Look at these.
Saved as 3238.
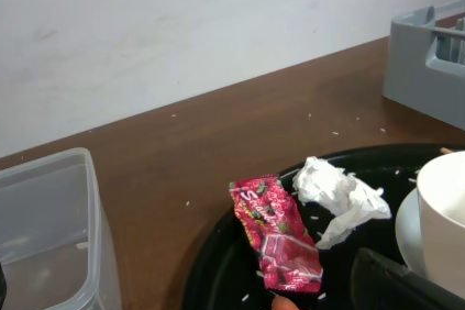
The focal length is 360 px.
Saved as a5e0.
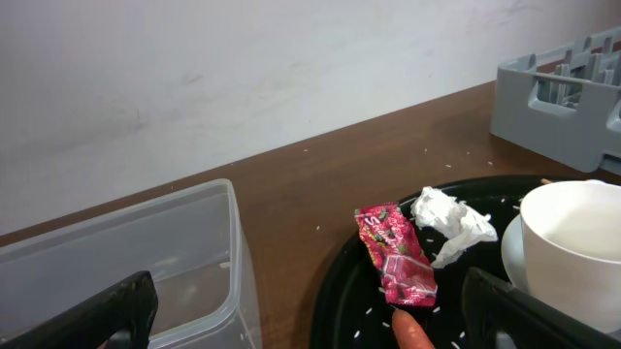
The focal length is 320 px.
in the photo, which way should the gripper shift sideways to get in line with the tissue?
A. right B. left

A. right

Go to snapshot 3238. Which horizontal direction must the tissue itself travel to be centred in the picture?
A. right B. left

B. left

